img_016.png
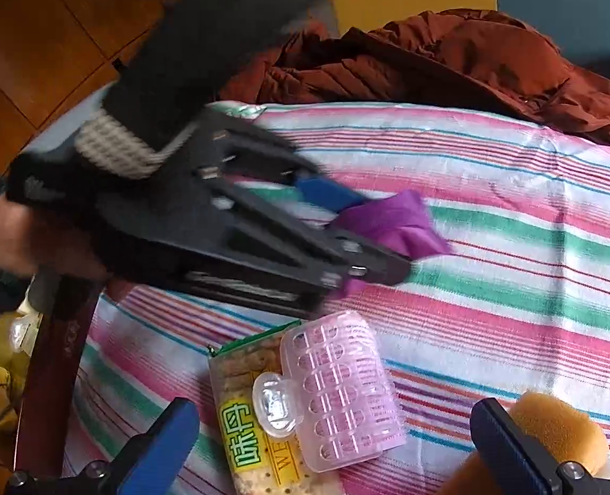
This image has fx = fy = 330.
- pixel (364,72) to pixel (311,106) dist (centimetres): 9.5
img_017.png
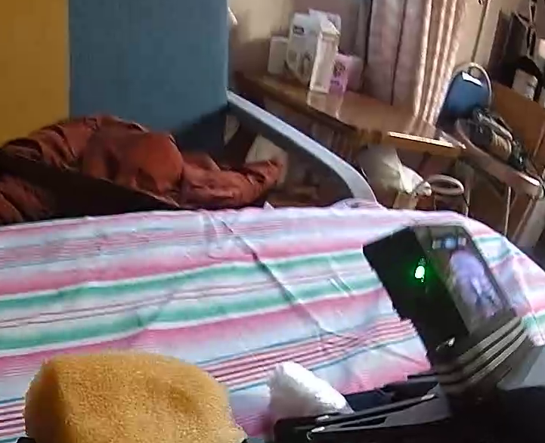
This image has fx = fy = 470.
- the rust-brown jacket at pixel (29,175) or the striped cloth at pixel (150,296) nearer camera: striped cloth
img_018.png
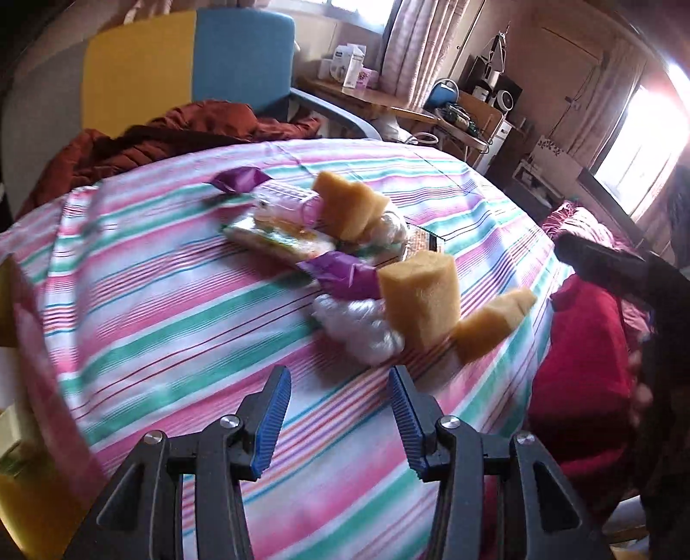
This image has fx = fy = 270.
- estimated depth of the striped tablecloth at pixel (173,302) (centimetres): 17.9
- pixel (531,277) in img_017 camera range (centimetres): 67.9
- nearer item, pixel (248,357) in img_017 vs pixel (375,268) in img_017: pixel (375,268) in img_017
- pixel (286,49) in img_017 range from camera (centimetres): 140.7
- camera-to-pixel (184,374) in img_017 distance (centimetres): 11.3
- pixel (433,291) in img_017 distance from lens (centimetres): 19.3
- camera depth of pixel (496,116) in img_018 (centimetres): 144.5
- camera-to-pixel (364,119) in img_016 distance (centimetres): 27.2
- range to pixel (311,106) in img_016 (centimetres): 32.6
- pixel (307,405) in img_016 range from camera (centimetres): 12.5
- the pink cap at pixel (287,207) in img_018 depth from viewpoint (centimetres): 23.1
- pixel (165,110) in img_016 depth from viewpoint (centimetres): 6.8
